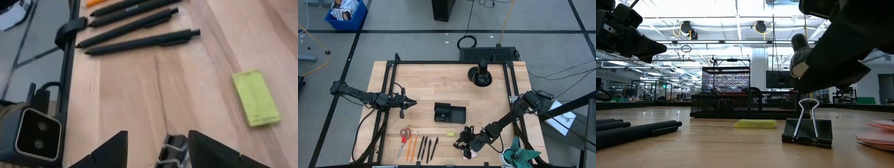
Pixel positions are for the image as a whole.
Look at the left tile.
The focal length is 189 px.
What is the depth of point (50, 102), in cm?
22.7
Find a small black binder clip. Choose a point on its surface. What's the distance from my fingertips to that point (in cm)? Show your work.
Where the fingertips would meet: at (157, 137), depth ≈ 10.9 cm
Small black binder clip: at (173, 157), depth ≈ 13.6 cm
Forward = object depth − fingertip depth = 13.6 − 10.9 = 2.7 cm
Right of the fingertips ≈ 1.4 cm
Down from the fingertips ≈ 1.9 cm
Straight-line distance = √(forward² + right² + down²) = √(2.7² + 1.4² + 1.9²) = 3.6 cm
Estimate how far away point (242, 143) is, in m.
0.13
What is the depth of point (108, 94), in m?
0.20
